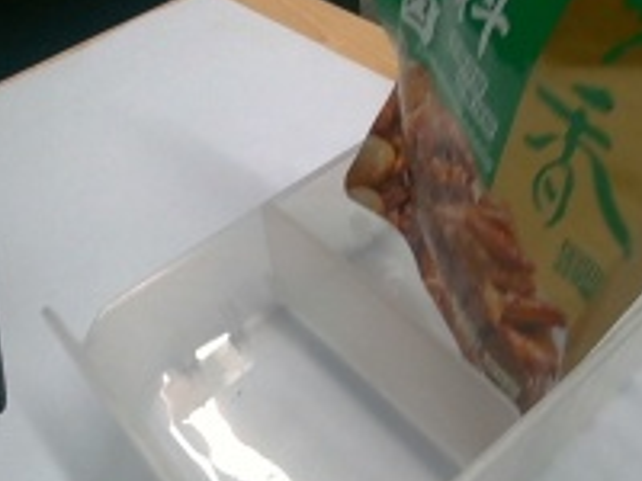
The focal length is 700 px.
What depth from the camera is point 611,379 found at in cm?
24.6

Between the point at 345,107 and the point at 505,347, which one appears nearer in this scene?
the point at 505,347

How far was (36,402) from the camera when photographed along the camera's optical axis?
29.2cm

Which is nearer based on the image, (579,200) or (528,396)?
(579,200)

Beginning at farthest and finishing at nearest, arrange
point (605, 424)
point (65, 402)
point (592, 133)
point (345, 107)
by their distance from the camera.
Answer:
point (345, 107)
point (65, 402)
point (605, 424)
point (592, 133)

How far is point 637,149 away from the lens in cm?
15.2

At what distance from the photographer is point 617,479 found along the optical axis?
9.93 inches

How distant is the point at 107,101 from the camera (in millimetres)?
441

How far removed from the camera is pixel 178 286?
0.272m

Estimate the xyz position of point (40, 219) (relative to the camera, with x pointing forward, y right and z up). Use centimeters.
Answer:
(37.0, -15.3, 1.1)

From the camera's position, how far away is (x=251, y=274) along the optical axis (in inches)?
11.64

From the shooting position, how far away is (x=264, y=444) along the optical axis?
270mm

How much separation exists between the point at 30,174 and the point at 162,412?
0.624 ft

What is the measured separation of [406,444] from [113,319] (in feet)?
0.391

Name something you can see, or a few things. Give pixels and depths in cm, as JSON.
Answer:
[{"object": "packet", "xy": [566, 59], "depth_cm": 16.5}, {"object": "container", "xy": [139, 386], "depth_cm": 28.1}]

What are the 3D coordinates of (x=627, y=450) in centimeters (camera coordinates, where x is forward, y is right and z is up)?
(25.9, 11.1, -7.6)

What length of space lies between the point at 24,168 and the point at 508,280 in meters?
0.303

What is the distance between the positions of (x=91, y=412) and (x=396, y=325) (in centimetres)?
13.6
